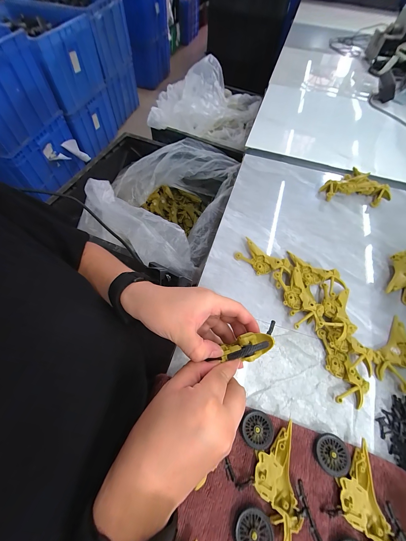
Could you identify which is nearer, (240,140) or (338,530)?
(338,530)

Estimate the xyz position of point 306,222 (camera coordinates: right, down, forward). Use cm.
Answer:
(20.4, -9.4, 43.2)

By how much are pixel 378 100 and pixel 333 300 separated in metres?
0.805

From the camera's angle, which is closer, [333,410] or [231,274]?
[333,410]

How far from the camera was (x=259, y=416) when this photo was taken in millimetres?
263

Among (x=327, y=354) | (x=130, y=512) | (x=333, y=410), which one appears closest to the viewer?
(x=130, y=512)

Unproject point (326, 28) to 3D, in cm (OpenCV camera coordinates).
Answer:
(58.8, -115.3, 103.9)

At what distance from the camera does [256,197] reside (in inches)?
18.18

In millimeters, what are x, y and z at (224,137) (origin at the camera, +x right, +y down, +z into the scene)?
(75, -461, 754)

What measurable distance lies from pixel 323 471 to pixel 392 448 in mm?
95

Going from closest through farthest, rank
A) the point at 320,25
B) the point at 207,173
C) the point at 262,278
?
1. the point at 262,278
2. the point at 207,173
3. the point at 320,25

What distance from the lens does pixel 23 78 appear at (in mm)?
1058

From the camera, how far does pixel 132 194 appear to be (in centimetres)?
68.8

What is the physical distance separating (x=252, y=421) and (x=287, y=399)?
0.190 ft

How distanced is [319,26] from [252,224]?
140.7cm

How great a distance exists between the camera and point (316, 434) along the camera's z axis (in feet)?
0.861

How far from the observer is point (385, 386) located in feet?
0.975

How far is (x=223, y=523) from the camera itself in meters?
0.223

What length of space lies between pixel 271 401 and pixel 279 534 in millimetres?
117

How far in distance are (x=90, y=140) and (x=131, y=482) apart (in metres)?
1.855

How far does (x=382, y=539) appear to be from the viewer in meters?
0.216

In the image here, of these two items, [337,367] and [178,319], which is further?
[337,367]

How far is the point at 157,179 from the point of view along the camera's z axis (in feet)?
2.441
